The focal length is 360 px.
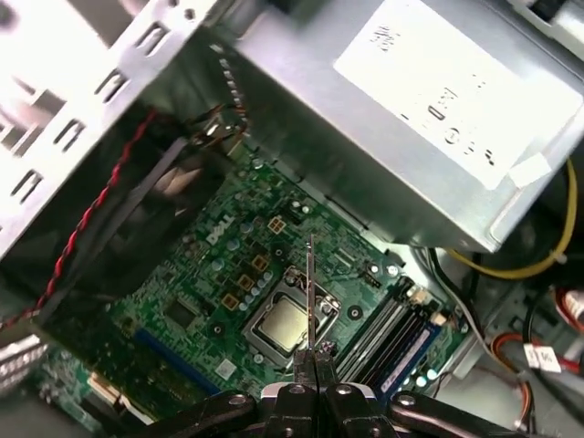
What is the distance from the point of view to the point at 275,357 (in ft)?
0.890

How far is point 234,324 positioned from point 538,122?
0.227 m

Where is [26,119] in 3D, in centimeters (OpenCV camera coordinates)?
(-21.0, -8.3, 28.5)

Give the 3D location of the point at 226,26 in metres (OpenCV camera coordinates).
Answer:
(-0.025, -0.076, 0.139)

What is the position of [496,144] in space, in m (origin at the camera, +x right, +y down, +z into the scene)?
(0.081, -0.031, 0.140)

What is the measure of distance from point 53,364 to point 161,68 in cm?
25.7

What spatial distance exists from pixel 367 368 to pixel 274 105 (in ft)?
0.675

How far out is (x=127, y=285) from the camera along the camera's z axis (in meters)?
0.207

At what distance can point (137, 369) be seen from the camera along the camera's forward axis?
22.9 centimetres

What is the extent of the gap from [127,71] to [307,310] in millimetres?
189

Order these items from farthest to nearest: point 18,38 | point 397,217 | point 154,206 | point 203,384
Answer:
point 18,38 → point 203,384 → point 397,217 → point 154,206

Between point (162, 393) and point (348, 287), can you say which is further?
point (348, 287)

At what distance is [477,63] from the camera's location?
141mm

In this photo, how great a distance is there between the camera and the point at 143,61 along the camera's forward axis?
0.124 meters

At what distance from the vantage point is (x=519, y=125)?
141 millimetres

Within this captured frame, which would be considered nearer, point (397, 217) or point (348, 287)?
point (397, 217)

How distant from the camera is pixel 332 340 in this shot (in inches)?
10.85

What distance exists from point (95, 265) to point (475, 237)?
16.4 cm

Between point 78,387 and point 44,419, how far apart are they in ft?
0.089

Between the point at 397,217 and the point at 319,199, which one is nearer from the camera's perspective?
the point at 397,217

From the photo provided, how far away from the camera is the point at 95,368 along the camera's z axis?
20.4 centimetres

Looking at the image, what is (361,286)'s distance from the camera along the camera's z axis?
0.280 meters

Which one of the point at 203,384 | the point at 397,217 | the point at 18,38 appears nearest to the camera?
the point at 397,217
